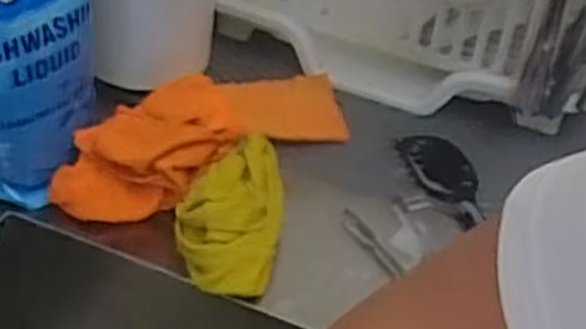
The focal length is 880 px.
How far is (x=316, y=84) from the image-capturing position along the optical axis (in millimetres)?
802

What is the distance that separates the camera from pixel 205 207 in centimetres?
60.0

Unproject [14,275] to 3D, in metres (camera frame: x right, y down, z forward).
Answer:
(-0.218, 0.087, 0.694)

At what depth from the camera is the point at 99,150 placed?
2.039 feet

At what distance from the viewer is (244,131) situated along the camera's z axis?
0.703m

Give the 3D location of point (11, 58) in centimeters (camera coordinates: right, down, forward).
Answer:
(-17.4, -6.6, 55.2)

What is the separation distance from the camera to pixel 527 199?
32.8 cm

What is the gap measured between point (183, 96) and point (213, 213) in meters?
0.105

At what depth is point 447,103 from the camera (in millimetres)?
788

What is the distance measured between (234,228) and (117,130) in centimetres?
11.0

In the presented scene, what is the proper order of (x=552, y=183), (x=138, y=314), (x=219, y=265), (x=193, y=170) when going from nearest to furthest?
(x=552, y=183)
(x=219, y=265)
(x=193, y=170)
(x=138, y=314)

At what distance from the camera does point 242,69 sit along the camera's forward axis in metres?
0.836

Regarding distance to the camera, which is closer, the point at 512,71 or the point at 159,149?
the point at 159,149

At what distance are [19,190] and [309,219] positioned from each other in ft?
0.694

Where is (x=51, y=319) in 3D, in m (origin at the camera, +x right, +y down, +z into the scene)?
(-0.195, 0.126, 0.719)

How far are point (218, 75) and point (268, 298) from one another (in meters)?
0.292

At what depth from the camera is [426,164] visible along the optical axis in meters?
0.721

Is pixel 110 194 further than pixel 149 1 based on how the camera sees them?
No

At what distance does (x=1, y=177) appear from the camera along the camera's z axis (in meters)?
0.624

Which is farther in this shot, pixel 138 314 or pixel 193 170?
pixel 138 314

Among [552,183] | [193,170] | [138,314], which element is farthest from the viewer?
[138,314]

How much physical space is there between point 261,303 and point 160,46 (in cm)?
28.2

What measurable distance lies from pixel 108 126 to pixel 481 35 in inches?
13.65
